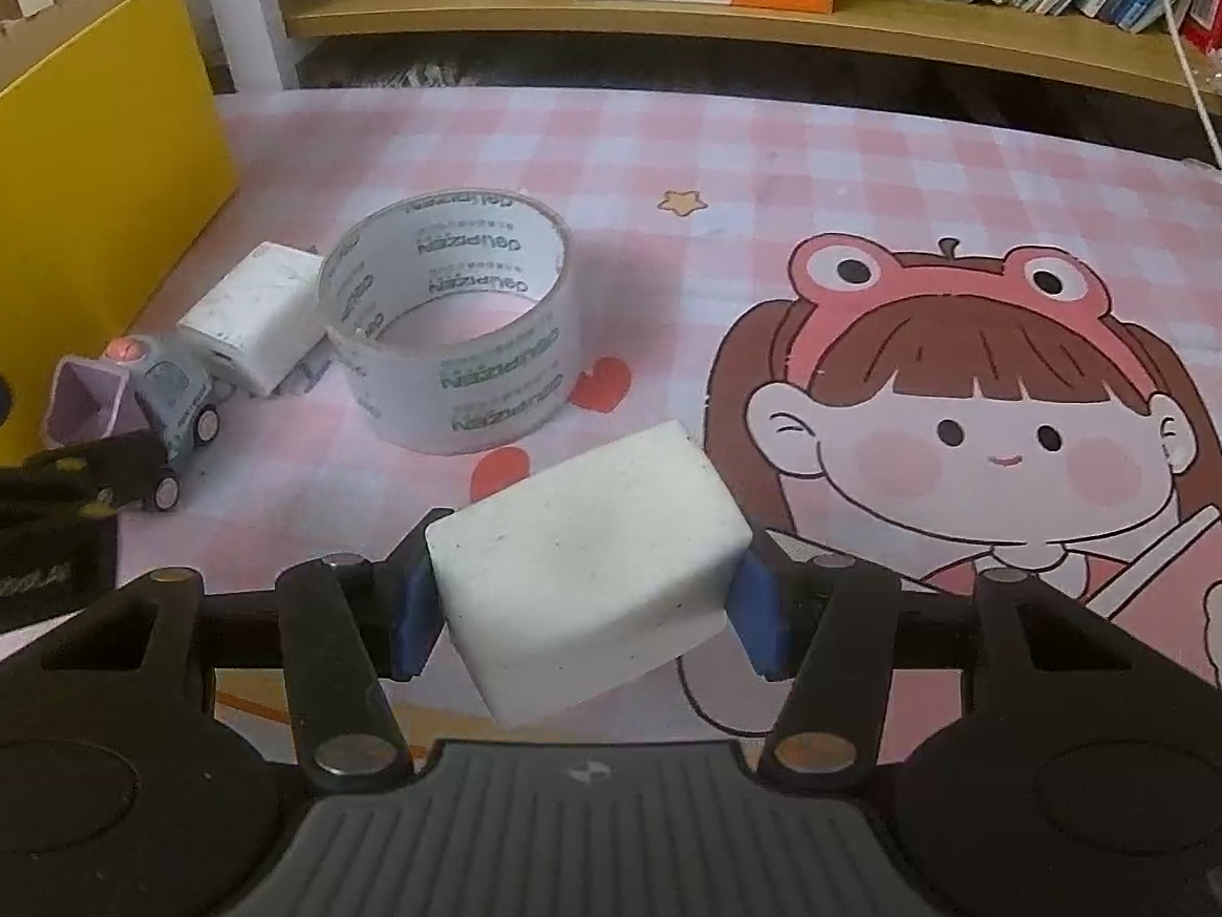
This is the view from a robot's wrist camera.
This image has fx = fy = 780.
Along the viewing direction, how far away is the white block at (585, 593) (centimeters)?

Maybe 10.6 cm.

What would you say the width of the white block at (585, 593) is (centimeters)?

4.7 cm, roughly.

